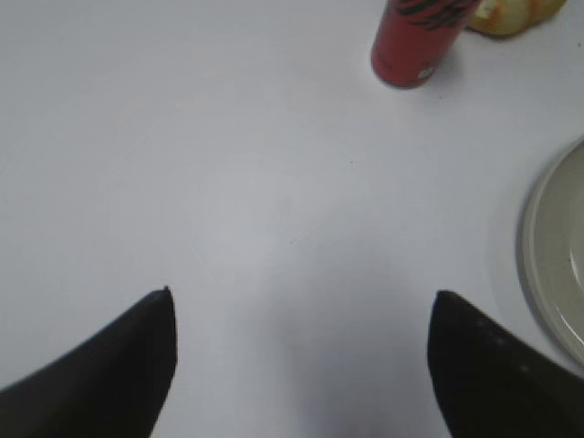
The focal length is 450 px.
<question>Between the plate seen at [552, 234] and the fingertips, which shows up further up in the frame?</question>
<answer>In the frame, the plate seen at [552, 234] appears further up.</answer>
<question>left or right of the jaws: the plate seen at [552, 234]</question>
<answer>I'd say right.</answer>
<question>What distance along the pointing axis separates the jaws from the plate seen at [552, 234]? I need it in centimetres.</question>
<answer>About 20.3 cm along the axis.</answer>
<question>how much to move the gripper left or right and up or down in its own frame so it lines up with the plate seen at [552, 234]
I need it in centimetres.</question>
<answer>Go 18.8 cm right and 6.8 cm down.</answer>
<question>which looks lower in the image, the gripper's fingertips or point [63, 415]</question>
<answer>In the image, point [63, 415] appears lower than the gripper's fingertips.</answer>
